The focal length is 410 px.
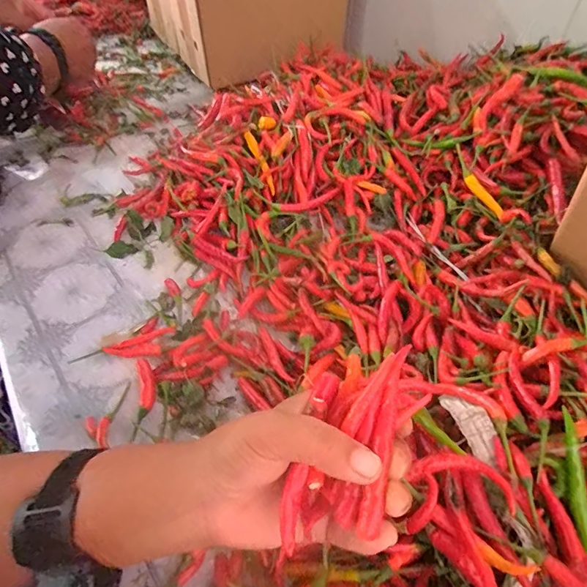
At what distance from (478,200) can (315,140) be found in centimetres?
19.8

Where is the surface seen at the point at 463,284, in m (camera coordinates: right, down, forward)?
(0.155, -0.008, 0.371)

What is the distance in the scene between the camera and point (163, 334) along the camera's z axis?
0.386m

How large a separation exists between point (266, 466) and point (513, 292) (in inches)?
10.32

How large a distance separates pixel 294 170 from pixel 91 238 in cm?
24.8

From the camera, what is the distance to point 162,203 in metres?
0.497

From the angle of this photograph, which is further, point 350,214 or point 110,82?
point 110,82

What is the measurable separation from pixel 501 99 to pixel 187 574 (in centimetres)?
52.3

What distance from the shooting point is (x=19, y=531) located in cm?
22.8

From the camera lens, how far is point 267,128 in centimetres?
49.6

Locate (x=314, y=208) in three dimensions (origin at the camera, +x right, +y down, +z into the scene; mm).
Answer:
(24, -98, 466)

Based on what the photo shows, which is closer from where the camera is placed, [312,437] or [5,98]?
[312,437]

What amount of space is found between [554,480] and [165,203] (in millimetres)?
458

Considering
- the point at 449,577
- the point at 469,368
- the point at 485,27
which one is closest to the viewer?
the point at 449,577

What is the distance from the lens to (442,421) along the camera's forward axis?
0.297 metres

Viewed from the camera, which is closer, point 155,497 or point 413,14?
point 155,497

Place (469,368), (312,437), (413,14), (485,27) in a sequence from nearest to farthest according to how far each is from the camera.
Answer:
(312,437) < (469,368) < (485,27) < (413,14)

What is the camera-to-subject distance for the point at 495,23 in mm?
590

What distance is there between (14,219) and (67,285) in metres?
0.144

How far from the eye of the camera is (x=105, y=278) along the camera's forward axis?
1.405 feet

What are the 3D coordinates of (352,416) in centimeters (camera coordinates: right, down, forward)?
(3.0, 6.3, 20.7)

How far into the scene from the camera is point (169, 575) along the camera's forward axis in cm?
26.8

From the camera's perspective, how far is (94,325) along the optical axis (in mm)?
392
